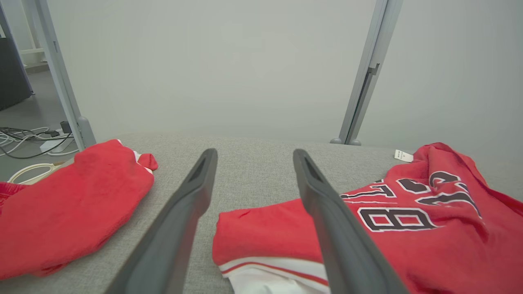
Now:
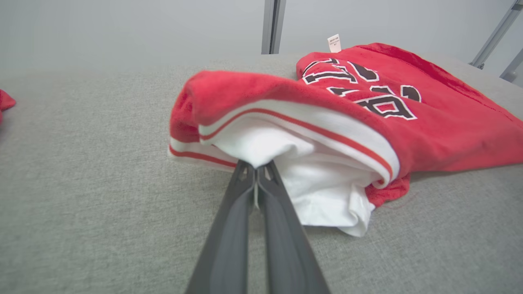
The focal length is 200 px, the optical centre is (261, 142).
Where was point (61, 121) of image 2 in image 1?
hidden
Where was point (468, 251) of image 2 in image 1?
out of view
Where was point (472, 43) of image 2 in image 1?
out of view
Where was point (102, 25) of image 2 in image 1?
[212, 99]
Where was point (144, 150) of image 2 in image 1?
hidden
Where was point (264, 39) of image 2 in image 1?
[343, 123]
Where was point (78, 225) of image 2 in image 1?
out of view
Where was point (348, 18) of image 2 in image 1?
[432, 112]
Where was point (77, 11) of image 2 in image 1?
[198, 87]
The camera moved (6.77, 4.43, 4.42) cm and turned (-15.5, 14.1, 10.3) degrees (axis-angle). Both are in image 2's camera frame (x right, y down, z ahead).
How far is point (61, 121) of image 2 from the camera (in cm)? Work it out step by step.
Match in image 1: hidden, so can't triangulate
Estimated depth: about 19.4 cm
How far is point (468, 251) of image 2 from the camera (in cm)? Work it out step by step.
Match in image 1: out of view, so can't triangulate
Estimated depth: about 13.6 cm
